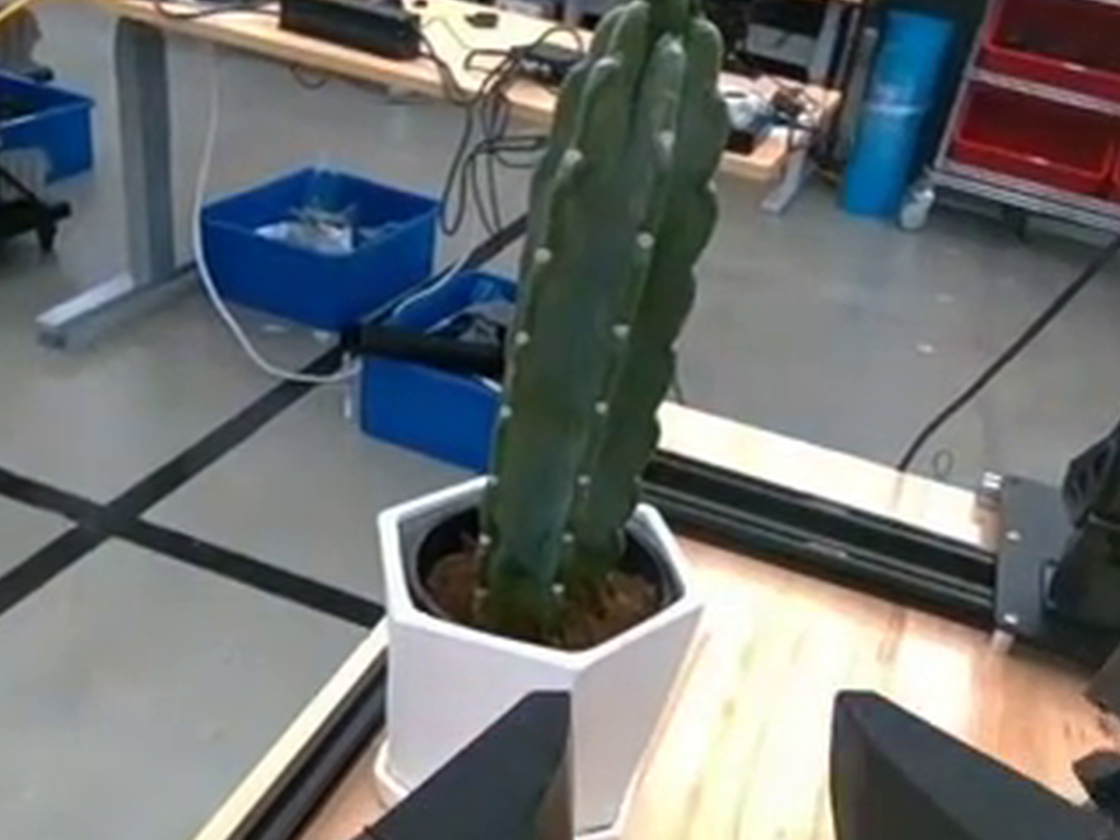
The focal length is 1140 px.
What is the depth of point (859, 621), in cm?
72.6
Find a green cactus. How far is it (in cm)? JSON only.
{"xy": [621, 225], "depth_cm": 36.9}
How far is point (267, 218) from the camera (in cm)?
295.2
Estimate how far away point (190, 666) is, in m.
1.791
